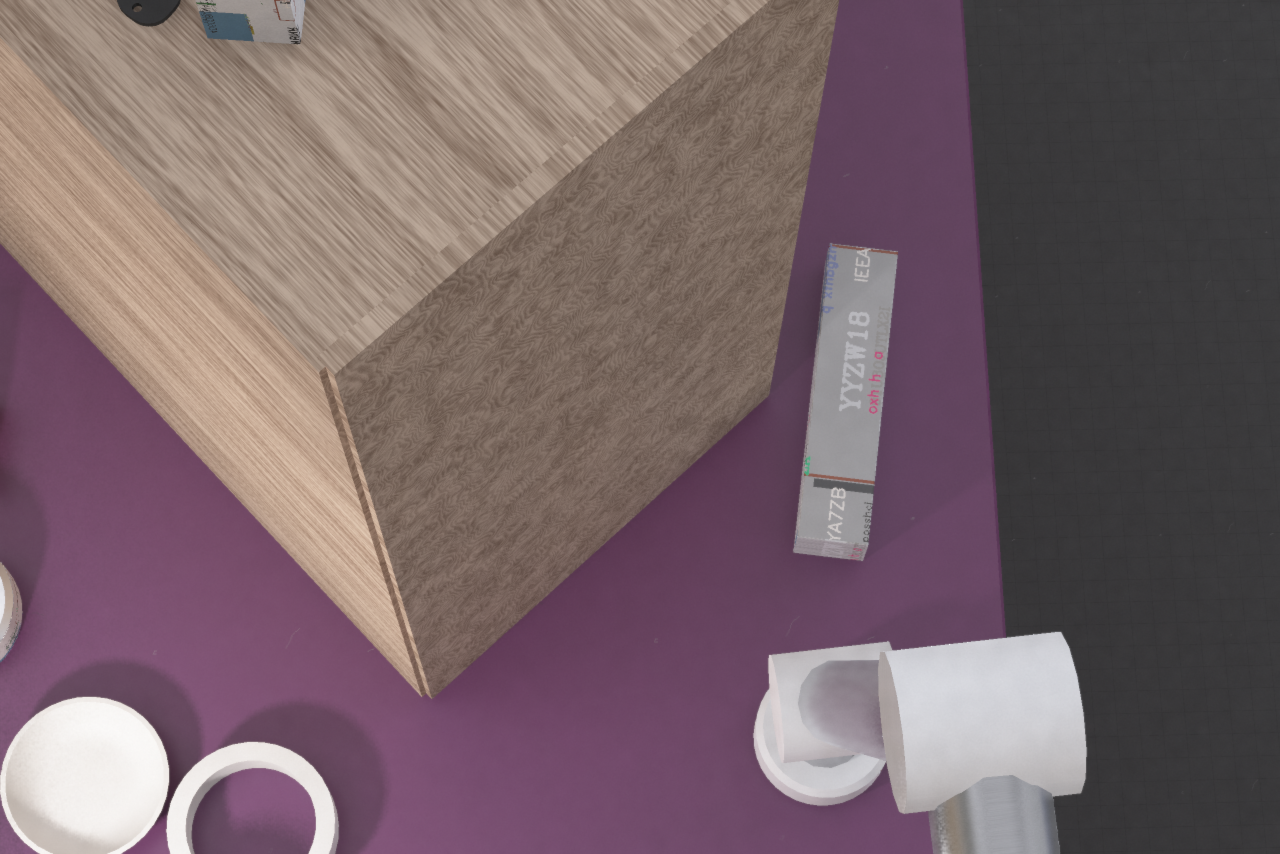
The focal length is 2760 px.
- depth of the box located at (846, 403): 167 cm
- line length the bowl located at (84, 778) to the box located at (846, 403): 51 cm
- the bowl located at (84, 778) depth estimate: 163 cm
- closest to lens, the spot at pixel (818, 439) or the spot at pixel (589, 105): The spot at pixel (589, 105)
